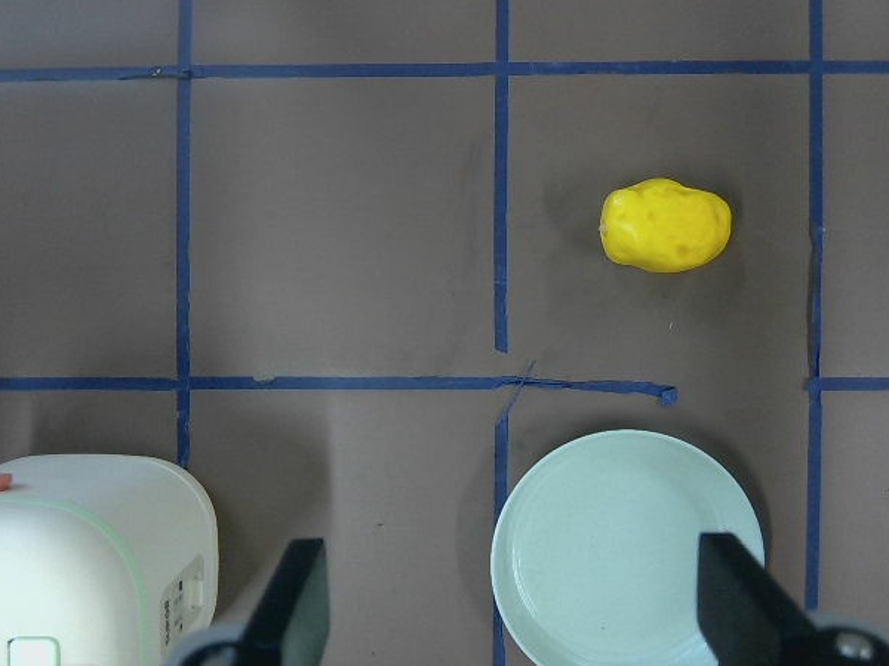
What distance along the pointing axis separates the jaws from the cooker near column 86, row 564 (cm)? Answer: Still 19.5 cm.
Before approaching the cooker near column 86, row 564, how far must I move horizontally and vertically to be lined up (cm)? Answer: Go 21.0 cm left and 9.5 cm down.
